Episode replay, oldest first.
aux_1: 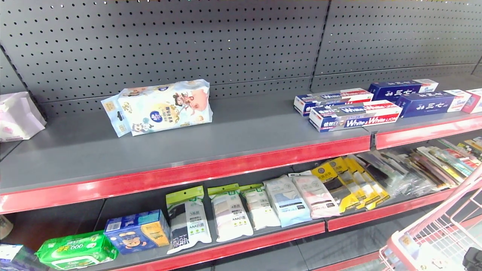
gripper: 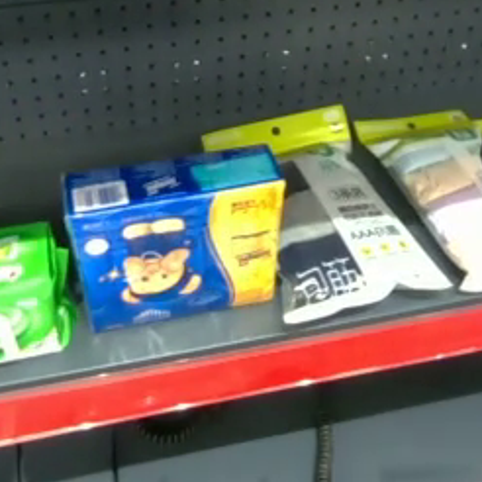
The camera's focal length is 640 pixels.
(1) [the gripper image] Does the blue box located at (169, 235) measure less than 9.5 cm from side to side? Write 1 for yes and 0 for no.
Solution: 0
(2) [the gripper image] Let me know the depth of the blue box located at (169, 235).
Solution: 48 cm
